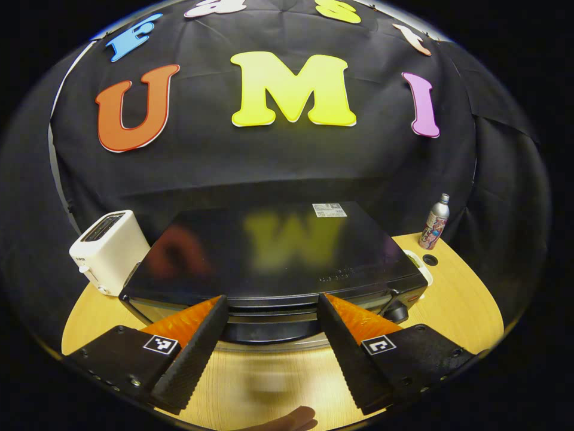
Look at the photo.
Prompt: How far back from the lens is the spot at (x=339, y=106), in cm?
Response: The camera is 39.9 centimetres from the spot at (x=339, y=106).

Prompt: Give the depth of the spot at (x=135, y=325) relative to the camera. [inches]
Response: The spot at (x=135, y=325) sits about 8.5 inches away.

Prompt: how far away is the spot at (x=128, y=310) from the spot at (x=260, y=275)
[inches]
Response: roughly 6.0 inches

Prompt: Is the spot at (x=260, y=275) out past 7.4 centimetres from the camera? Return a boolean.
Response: true

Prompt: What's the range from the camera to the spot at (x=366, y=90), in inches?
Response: That's 15.2 inches.

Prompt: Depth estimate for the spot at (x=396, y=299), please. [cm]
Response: I'd estimate 13.7 centimetres.

